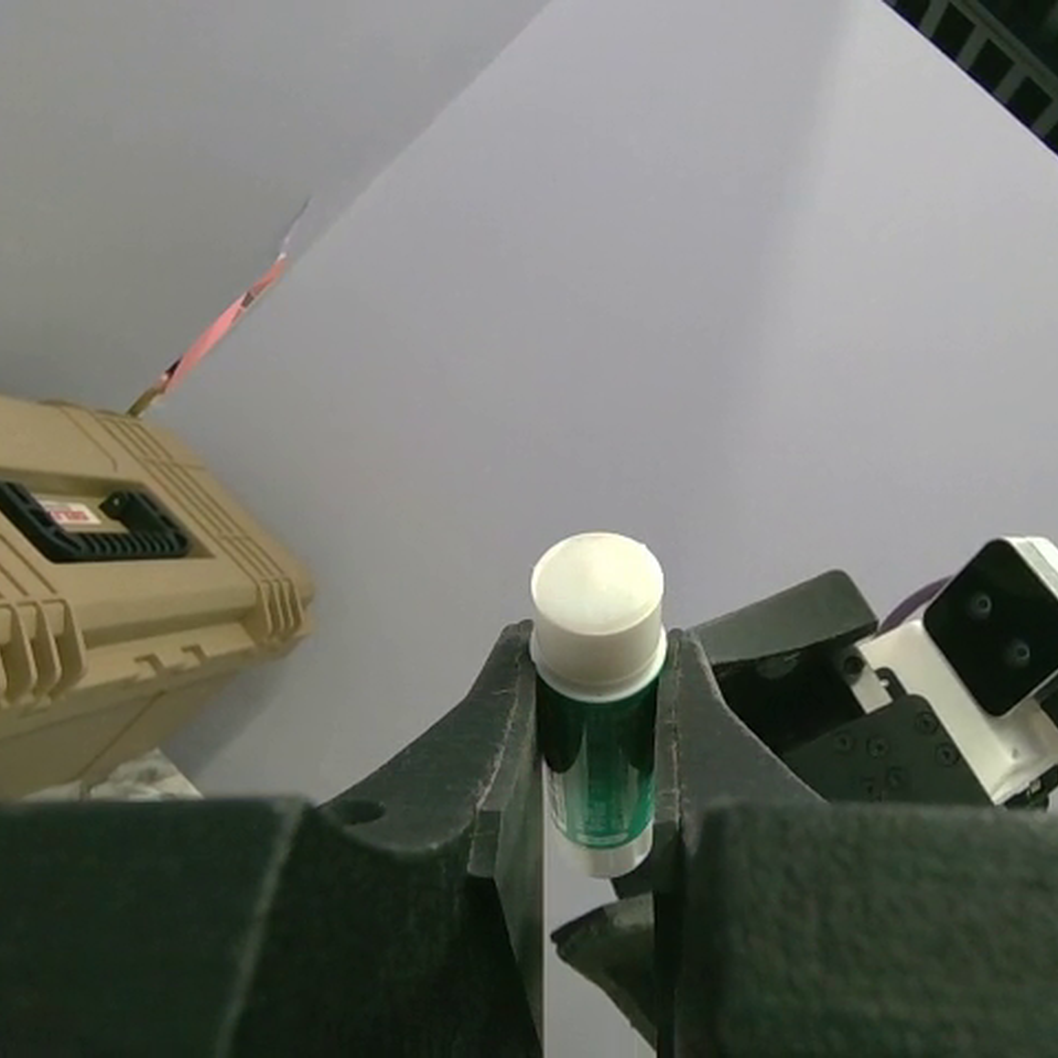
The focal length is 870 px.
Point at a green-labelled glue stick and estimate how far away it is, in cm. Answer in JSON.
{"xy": [600, 585], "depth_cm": 11.7}
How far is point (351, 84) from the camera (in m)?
0.71
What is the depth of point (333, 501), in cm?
80.4
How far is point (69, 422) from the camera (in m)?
0.62
